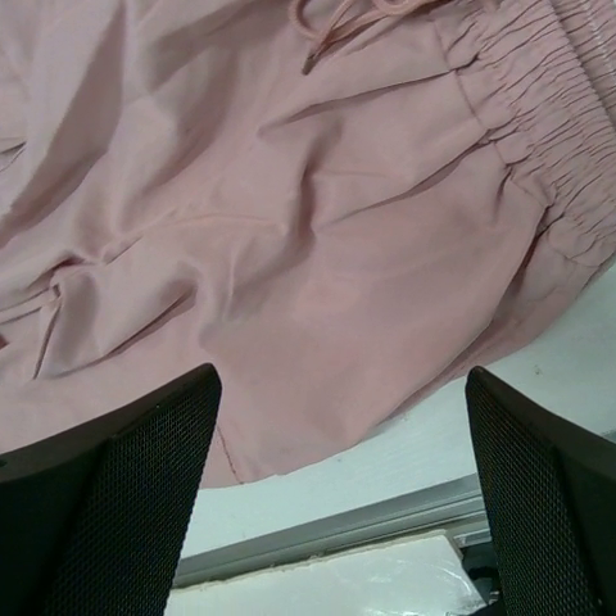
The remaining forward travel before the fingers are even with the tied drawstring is 6.7 inches.
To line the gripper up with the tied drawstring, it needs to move 0.3 inches to the left.
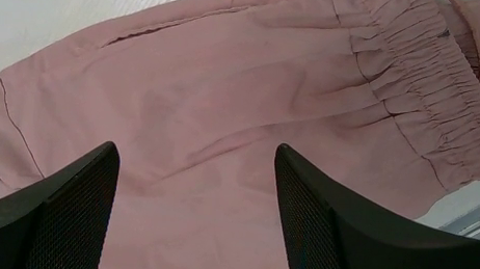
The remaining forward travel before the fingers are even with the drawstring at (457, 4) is 4.6 inches.
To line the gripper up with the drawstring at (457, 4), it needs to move 5.9 inches to the right.
